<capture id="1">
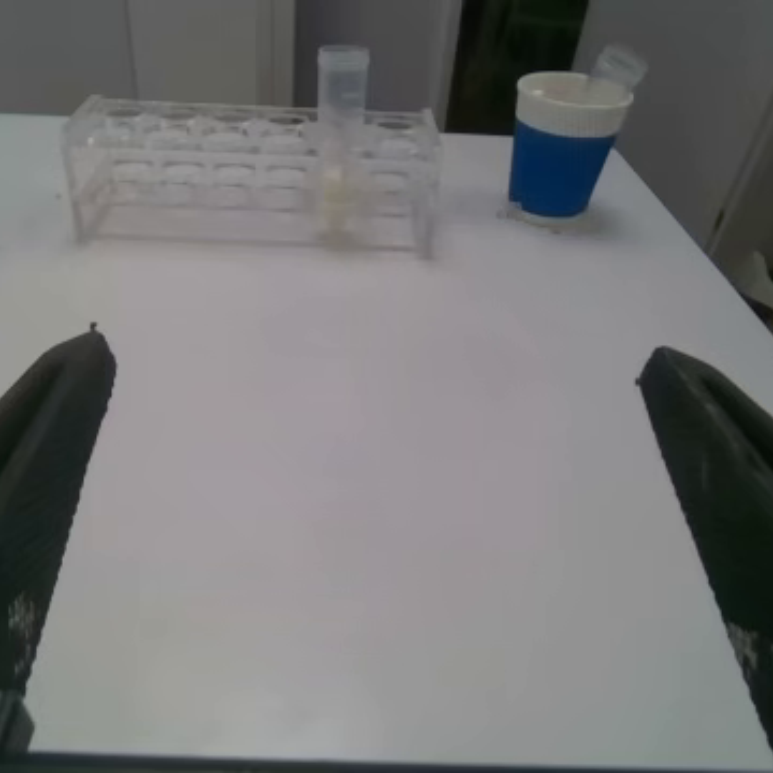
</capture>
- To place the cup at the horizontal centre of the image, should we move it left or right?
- left
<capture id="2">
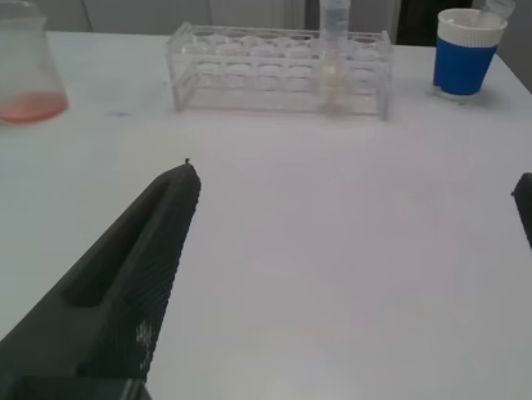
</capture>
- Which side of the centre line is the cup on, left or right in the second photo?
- right
